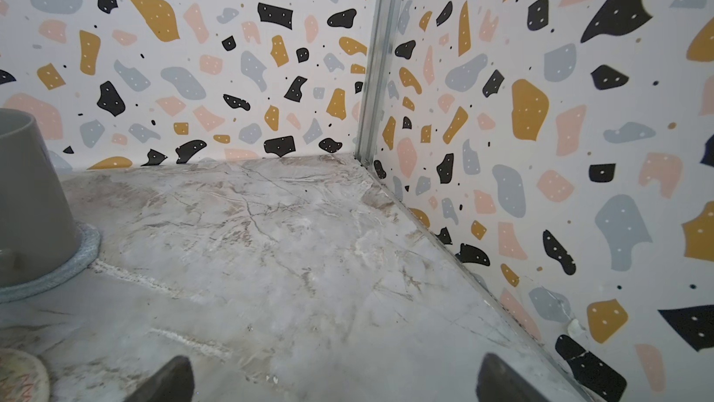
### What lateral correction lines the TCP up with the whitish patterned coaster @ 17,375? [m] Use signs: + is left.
0.20

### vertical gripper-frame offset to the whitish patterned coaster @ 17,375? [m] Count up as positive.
-0.09

